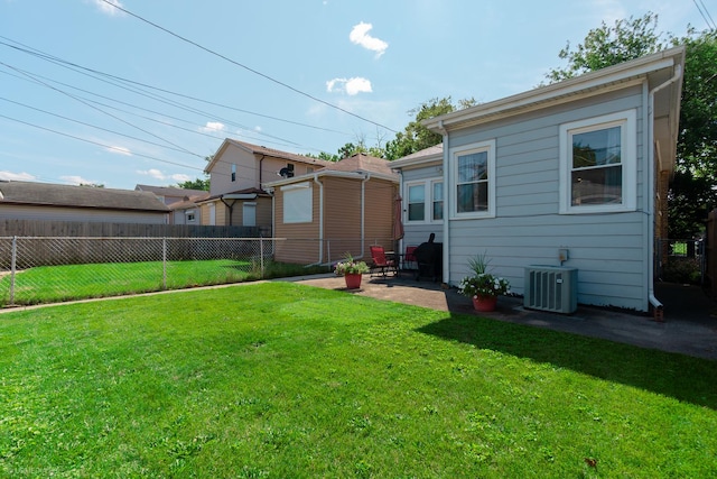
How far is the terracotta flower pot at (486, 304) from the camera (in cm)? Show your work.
Endpoints: (472, 302), (497, 302)
Physical span ≈ 39.1 cm
Apparent span = 497 − 472 = 25 px
Focal length ≈ 340 px
Distance = focal length × physical span / apparent span = 340 × 39.1 / 25 = 531.8 cm
